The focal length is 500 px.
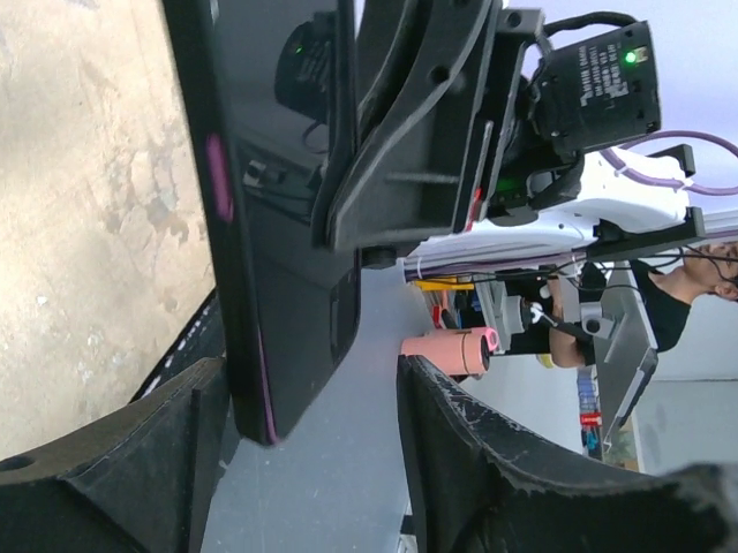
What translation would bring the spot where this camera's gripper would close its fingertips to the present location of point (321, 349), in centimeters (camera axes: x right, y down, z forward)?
(-0.1, -0.1, 2.7)

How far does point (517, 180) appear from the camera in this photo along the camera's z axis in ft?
1.07

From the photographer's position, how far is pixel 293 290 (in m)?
0.14

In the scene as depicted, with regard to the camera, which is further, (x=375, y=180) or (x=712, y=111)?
(x=712, y=111)

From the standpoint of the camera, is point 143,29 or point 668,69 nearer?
point 143,29

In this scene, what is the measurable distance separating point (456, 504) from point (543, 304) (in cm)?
153.3

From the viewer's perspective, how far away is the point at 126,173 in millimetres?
370

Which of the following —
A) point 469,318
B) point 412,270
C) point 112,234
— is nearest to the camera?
point 112,234

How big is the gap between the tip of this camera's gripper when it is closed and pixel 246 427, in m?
0.03

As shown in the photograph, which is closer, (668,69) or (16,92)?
(16,92)

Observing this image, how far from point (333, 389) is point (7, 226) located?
0.41 m

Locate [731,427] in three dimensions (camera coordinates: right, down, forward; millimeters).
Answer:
(1983, 832, 2801)

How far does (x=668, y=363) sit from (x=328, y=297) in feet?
10.85

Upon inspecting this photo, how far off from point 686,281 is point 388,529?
1333 mm

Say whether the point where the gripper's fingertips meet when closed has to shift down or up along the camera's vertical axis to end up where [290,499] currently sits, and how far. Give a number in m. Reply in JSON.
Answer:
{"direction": "down", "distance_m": 0.205}

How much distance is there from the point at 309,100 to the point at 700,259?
5.645ft

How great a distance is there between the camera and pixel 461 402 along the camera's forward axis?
10.3 cm

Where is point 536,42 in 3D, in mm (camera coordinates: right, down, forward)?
(68, -96, 206)

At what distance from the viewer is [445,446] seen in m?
0.09

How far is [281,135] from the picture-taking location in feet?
0.41

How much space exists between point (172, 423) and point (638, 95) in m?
0.27

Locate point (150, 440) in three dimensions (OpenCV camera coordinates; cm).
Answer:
(-3.8, 2.8, 8.3)

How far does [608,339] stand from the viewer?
90.9 centimetres

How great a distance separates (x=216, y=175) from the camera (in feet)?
0.35

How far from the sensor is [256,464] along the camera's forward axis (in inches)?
18.17

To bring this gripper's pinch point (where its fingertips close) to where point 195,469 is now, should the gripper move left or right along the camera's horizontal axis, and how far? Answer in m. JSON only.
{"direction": "left", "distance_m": 0.022}

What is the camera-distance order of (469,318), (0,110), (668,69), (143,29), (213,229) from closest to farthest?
(213,229) → (0,110) → (143,29) → (668,69) → (469,318)
